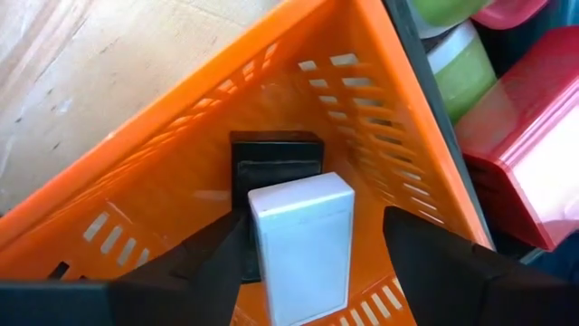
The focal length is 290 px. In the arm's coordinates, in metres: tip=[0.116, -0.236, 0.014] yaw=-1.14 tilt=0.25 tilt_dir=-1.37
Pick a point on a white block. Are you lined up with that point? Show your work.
White block: at (303, 240)
Where the gripper would land: (319, 216)
Offset right in the image ≈ -0.009 m
Offset up in the image ≈ -0.001 m
Image right, in the arm's axes = (cos(yaw), sin(yaw)) = (cos(-1.14), sin(-1.14)) = (0.418, -0.909)
Image up, in the arm's axes = (-sin(yaw), cos(yaw)) = (0.909, 0.418)
Move = offset right · image right + offset up · image up = -0.009 · (0.418, -0.909) + (-0.001) · (0.909, 0.418) = (-0.005, 0.008) m
New position = tip + move = (0.116, -0.236) + (-0.005, 0.008) = (0.111, -0.228) m
Length of the move = √((-0.005)² + 0.008²) = 0.009 m
Lined up (within 0.02 m)? 0.009 < 0.02, so yes
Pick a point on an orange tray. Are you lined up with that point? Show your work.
Orange tray: at (181, 189)
Where the gripper would land: (319, 216)
Offset right in the image ≈ -0.051 m
Offset up in the image ≈ 0.004 m
Image right, in the arm's axes = (cos(yaw), sin(yaw)) = (cos(-1.14), sin(-1.14)) = (0.418, -0.909)
Image up, in the arm's axes = (-sin(yaw), cos(yaw)) = (0.909, 0.418)
Move = offset right · image right + offset up · image up = -0.051 · (0.418, -0.909) + 0.004 · (0.909, 0.418) = (-0.018, 0.048) m
New position = tip + move = (0.116, -0.236) + (-0.018, 0.048) = (0.098, -0.188) m
Length of the move = √((-0.018)² + 0.048²) = 0.051 m
Lined up (within 0.02 m)? 0.051 ≥ 0.02, so no
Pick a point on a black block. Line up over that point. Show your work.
Black block: at (275, 163)
Where the gripper would land: (319, 216)
Offset right in the image ≈ -0.015 m
Offset up in the image ≈ 0.020 m
Image right, in the arm's axes = (cos(yaw), sin(yaw)) = (cos(-1.14), sin(-1.14)) = (0.418, -0.909)
Image up, in the arm's axes = (-sin(yaw), cos(yaw)) = (0.909, 0.418)
Move = offset right · image right + offset up · image up = -0.015 · (0.418, -0.909) + 0.020 · (0.909, 0.418) = (0.012, 0.022) m
New position = tip + move = (0.116, -0.236) + (0.012, 0.022) = (0.128, -0.214) m
Length of the move = √(0.012² + 0.022²) = 0.025 m
Lined up already (within 0.02 m)? 0.025 ≥ 0.02, so no
